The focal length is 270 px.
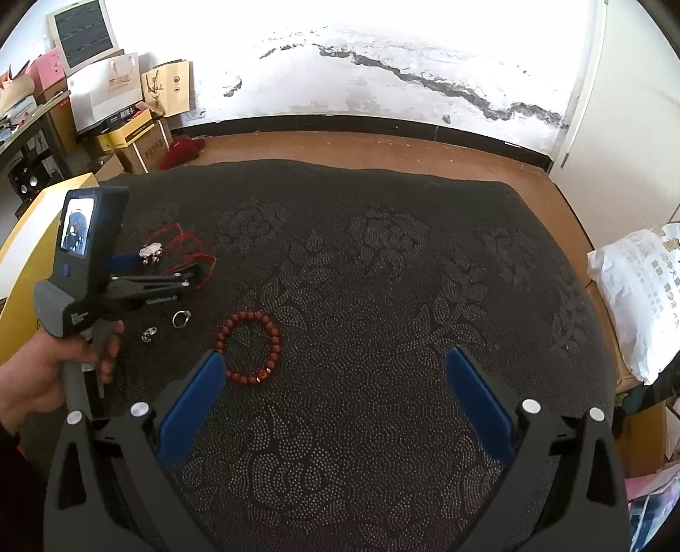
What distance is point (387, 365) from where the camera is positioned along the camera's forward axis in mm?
212

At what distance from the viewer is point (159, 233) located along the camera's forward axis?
0.31 m

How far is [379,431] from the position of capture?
7.10 inches

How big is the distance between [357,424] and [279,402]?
0.06 m

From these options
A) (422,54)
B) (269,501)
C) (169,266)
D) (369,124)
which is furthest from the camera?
(369,124)

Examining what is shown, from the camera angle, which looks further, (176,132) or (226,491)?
(176,132)

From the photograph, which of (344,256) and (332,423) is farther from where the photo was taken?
(344,256)

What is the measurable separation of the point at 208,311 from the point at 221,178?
236mm

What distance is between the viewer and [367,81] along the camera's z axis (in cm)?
113.9

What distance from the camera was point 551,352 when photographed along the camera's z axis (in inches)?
8.20

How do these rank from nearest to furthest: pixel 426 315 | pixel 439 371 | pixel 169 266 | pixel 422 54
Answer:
pixel 439 371
pixel 426 315
pixel 169 266
pixel 422 54

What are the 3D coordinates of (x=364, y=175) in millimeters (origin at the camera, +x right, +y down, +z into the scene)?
(36, -145, 371)

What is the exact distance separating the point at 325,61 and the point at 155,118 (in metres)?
0.98

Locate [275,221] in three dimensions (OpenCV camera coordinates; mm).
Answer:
(-77, -65, 312)

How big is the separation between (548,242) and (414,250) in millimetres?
219

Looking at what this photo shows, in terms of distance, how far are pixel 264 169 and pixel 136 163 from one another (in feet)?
4.11

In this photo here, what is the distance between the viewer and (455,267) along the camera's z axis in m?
0.27

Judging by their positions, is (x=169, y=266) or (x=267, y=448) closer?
(x=267, y=448)

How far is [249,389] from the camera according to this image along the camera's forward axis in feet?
0.65

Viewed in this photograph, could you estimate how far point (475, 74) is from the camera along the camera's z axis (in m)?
0.98

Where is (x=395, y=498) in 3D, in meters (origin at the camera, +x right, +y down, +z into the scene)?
(0.041, 0.165, 0.147)

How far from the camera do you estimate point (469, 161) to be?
1252 mm

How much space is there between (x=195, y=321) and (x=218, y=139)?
1625mm
